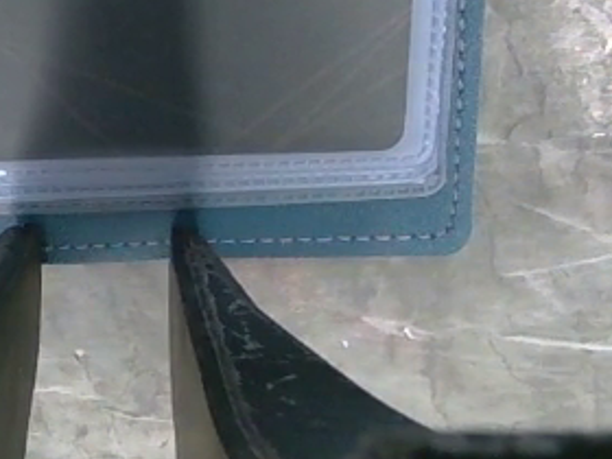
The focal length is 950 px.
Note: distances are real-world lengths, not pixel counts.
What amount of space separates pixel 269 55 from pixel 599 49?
0.158 ft

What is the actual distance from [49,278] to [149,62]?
0.167 ft

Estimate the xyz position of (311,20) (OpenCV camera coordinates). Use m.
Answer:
(0.000, -0.027, 0.120)

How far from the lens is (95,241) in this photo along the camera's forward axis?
14.5 cm

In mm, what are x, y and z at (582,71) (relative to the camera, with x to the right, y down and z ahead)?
(38, -23, 140)

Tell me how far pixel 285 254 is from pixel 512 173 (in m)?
0.036

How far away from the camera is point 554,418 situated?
0.578ft

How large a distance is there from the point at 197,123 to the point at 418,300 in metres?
0.053

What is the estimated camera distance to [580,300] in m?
0.163

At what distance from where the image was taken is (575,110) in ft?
0.472

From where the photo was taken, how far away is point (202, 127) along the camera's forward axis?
0.128 metres

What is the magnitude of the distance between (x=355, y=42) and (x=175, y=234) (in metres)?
0.039

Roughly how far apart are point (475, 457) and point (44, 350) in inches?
5.49

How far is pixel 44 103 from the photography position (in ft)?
0.405

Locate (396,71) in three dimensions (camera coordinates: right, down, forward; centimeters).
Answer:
(1.1, -2.1, 12.5)

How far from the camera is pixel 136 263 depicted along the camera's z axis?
15.5cm

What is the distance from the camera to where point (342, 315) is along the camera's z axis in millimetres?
162

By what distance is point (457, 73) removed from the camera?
0.132 meters
